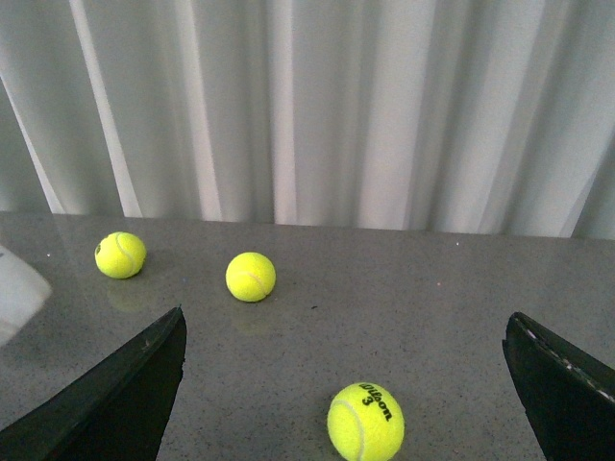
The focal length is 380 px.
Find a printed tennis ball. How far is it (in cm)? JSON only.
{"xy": [365, 421], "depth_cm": 30.4}
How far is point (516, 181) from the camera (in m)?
0.681
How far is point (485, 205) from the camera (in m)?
0.680
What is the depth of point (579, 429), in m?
0.075
